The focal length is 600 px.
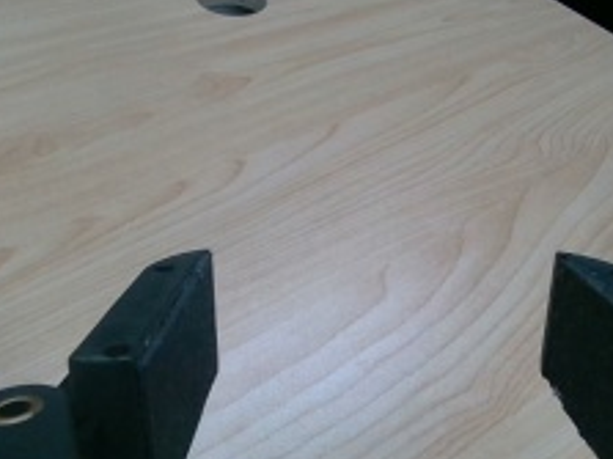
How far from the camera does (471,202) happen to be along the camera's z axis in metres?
0.314

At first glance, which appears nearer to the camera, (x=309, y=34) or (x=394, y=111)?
(x=394, y=111)

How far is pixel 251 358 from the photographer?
0.235 m

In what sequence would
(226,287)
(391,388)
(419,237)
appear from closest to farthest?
(391,388), (226,287), (419,237)

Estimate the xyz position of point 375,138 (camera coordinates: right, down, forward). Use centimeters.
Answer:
(3.9, -5.1, 34.1)

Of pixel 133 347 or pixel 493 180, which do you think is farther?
pixel 493 180

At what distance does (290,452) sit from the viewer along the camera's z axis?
0.211 metres

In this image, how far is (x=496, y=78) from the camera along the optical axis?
0.402m

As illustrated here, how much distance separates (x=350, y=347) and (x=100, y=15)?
0.283 m

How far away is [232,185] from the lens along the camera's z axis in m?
0.301

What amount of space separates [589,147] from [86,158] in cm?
29.0

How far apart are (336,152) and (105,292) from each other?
0.475 feet

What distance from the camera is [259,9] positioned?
0.426 metres

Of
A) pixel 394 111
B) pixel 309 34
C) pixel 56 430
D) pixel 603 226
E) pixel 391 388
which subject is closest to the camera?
pixel 56 430

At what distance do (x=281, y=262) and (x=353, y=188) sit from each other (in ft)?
0.212

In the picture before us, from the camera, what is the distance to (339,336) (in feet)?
0.810

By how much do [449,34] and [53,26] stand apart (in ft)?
0.874

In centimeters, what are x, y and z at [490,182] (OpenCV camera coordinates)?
(10.1, -2.5, 32.7)

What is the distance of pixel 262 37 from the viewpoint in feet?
1.315

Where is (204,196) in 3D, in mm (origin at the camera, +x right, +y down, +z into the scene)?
(-49, -16, 294)

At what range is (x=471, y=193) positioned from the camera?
1.045 feet

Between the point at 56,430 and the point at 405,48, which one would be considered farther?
the point at 405,48

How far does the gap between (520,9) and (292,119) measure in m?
0.251
